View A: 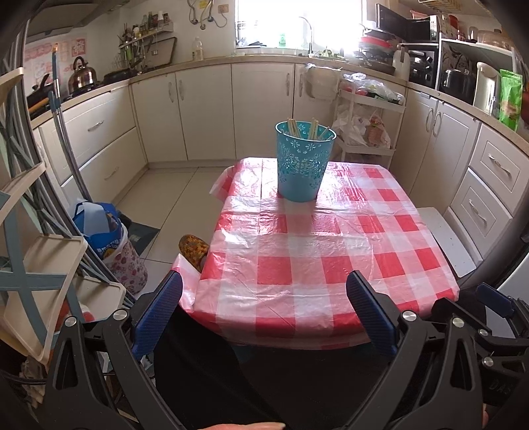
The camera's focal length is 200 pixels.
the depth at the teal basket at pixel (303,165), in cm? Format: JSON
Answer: {"value_cm": 39.4}
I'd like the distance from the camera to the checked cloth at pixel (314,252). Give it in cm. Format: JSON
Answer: {"value_cm": 35.4}
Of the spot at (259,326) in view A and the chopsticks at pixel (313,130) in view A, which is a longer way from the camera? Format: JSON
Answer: {"value": "chopsticks at pixel (313,130) in view A"}
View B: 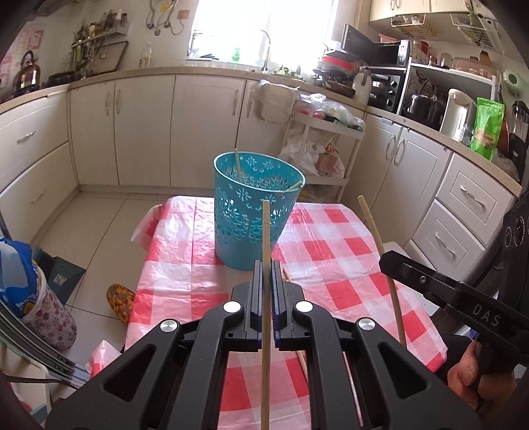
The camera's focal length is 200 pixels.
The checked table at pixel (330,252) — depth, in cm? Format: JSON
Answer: {"value_cm": 40.1}
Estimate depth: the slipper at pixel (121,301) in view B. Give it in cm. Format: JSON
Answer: {"value_cm": 49.0}
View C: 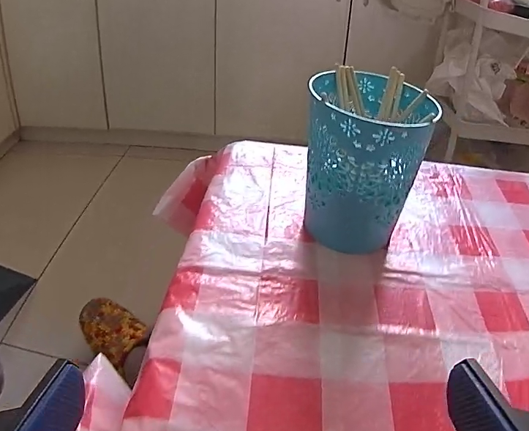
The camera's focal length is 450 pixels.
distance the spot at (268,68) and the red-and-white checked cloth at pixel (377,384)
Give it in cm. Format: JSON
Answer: {"value_cm": 107.7}
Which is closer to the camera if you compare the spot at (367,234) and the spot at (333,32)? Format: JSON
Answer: {"value": "spot at (367,234)"}
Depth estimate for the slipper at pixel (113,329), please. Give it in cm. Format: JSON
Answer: {"value_cm": 75.8}
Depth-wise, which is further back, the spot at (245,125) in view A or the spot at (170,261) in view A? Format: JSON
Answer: {"value": "spot at (245,125) in view A"}
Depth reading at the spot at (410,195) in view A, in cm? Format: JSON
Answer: {"value_cm": 101.7}
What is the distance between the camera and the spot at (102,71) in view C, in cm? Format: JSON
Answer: {"value_cm": 130.2}
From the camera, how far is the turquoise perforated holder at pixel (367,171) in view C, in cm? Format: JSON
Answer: {"value_cm": 39.6}
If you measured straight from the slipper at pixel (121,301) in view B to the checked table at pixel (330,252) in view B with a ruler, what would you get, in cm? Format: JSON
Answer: {"value_cm": 63.2}
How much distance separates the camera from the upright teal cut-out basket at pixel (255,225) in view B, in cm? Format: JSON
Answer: {"value_cm": 26.1}
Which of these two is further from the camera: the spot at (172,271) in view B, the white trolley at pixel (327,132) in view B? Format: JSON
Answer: {"value": "white trolley at pixel (327,132) in view B"}
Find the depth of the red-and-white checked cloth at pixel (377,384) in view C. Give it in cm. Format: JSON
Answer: {"value_cm": 33.4}
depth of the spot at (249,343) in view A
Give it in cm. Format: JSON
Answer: {"value_cm": 27.5}
